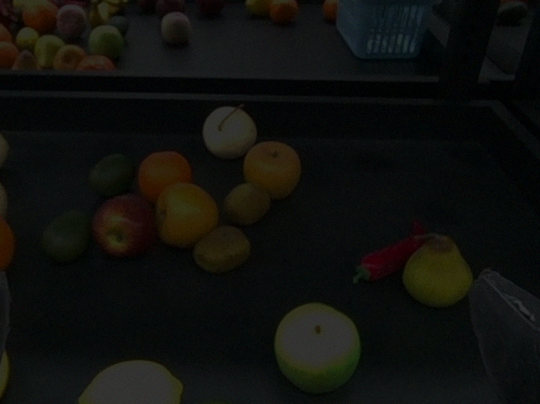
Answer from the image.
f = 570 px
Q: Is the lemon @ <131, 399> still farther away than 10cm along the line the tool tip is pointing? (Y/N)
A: Y.
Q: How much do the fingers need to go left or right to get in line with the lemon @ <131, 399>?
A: Left: 5.8cm.
